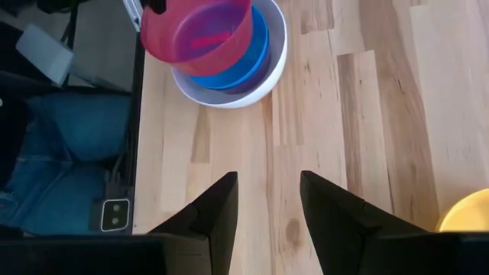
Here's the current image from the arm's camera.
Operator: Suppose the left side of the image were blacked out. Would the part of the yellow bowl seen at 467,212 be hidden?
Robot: No
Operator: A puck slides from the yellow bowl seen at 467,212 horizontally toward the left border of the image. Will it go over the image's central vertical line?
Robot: Yes
